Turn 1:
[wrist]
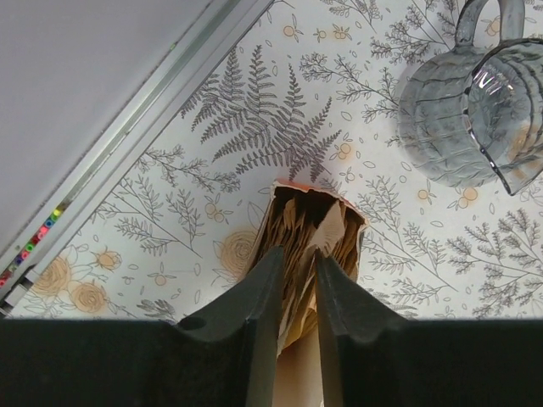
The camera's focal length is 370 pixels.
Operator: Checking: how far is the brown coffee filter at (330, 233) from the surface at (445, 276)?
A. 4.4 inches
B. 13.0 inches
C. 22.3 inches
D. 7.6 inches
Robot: D.
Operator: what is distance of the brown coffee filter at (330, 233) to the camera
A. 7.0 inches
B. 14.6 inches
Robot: A.
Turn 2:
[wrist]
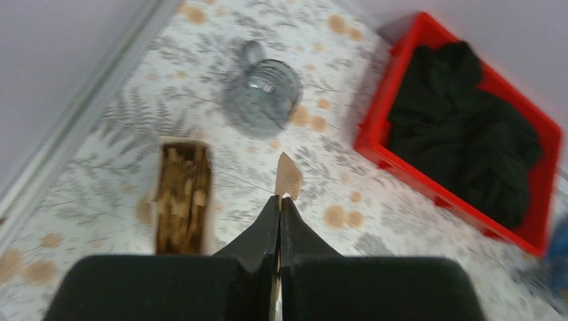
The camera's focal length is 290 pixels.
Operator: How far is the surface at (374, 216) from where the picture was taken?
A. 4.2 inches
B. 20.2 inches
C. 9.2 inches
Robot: B.
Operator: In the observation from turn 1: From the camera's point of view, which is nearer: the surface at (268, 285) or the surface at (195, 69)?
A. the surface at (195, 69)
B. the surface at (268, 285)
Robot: B.
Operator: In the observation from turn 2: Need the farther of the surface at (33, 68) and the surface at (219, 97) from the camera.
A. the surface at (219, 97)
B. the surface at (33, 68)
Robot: A.
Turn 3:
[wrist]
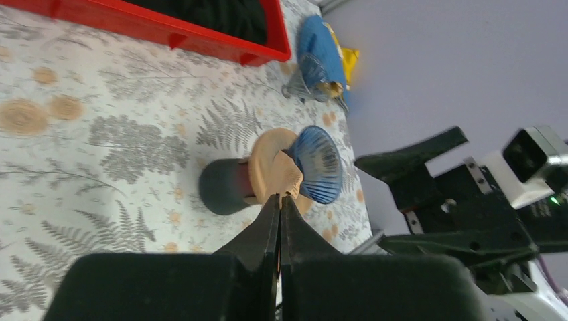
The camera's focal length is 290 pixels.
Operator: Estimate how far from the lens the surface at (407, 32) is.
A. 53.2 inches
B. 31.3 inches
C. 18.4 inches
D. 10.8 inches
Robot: B.
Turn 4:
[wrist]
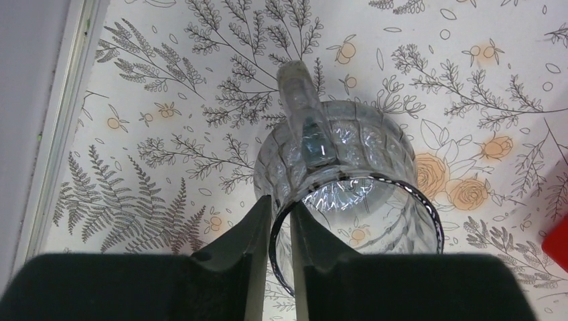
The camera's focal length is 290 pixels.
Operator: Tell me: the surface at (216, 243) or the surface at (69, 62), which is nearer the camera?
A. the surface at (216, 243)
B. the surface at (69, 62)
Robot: A.
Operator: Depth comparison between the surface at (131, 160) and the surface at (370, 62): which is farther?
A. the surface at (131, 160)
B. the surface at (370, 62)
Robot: A.
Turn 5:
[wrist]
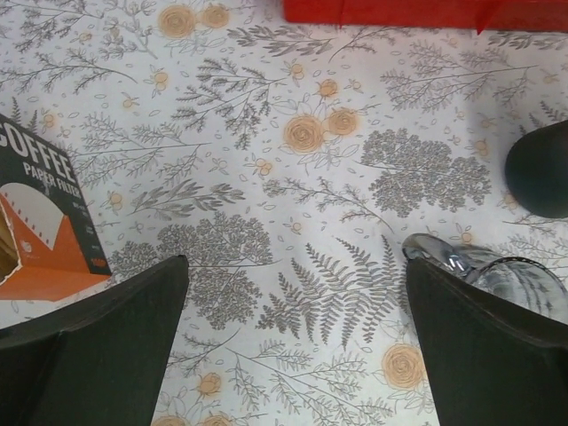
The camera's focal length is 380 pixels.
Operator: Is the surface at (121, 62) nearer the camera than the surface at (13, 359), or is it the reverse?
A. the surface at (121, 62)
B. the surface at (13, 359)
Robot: B.
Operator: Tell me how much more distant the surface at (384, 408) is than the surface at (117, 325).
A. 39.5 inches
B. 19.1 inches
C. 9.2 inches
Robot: C.
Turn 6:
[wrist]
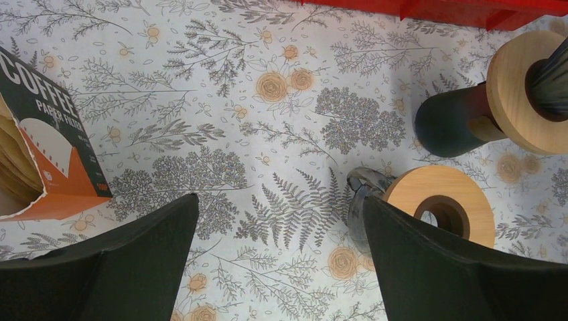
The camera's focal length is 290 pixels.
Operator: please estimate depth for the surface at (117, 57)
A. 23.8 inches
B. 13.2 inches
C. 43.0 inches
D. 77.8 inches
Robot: B.
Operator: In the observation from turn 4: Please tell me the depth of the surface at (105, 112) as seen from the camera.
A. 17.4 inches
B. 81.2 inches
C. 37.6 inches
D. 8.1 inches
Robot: D.
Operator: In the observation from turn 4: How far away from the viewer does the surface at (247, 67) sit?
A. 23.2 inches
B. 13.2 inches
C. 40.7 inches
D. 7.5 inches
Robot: D.
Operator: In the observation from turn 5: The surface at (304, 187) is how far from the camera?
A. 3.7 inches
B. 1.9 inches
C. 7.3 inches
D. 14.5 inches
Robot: D.
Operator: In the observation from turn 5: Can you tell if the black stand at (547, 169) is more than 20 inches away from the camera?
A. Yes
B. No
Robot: B.
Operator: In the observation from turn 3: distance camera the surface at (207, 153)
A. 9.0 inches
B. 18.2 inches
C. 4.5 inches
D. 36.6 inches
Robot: B.
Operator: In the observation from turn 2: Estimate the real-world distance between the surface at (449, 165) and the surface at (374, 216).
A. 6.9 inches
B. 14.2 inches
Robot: A.
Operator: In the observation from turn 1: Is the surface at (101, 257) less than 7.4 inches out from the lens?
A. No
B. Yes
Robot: A.
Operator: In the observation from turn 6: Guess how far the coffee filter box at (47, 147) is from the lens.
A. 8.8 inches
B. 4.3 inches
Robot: A.
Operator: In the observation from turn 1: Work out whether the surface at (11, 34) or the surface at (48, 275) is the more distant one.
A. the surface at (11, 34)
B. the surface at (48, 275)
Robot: B.
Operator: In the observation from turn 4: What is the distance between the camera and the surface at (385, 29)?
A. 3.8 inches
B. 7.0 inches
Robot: B.
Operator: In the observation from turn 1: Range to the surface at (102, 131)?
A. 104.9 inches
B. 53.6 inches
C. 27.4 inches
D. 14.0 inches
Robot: D.
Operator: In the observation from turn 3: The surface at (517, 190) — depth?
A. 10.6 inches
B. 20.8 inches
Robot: A.
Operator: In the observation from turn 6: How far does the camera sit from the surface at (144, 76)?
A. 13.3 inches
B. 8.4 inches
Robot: A.
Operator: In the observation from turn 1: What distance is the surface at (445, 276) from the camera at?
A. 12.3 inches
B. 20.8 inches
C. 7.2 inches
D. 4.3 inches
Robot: A.
